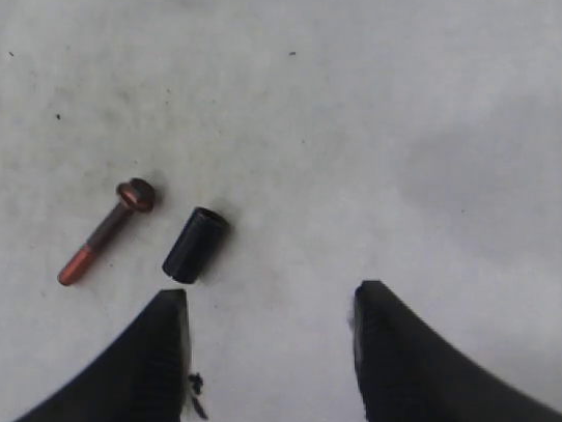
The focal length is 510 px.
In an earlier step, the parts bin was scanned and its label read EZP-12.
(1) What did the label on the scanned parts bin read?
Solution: The parts bin's label read EZP-12.
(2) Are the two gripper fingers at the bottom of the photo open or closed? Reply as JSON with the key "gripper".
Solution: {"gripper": "open"}
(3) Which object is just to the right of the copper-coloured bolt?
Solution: A short black cylinder
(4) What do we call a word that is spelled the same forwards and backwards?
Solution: A word spelled the same forwards and backwards is called a palindrome.
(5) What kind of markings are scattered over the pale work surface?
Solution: Small dark specks and smudges
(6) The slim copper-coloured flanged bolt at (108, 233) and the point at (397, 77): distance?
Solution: 15.1 cm
